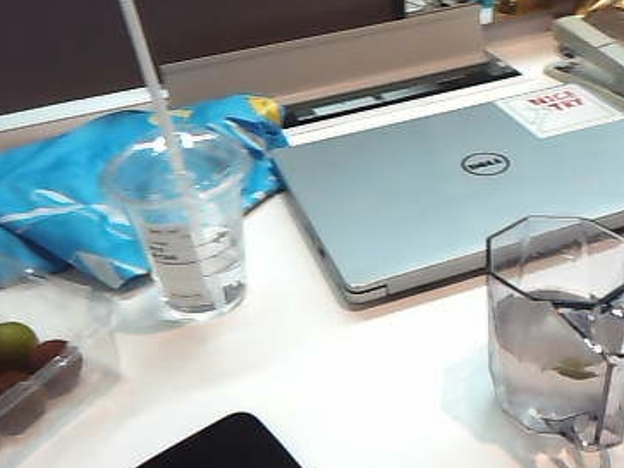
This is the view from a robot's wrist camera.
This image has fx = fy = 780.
From where the picture was taken, the spot at pixel <47, 241> is about 601 mm away.
In camera coordinates, the spot at pixel <564, 49> has a depth of 853 mm.
Between the spot at pixel <408, 21> and the spot at pixel <310, 207>, the distance is 342 mm.
The z-distance from the camera to the spot at pixel <183, 422> is 473 mm.
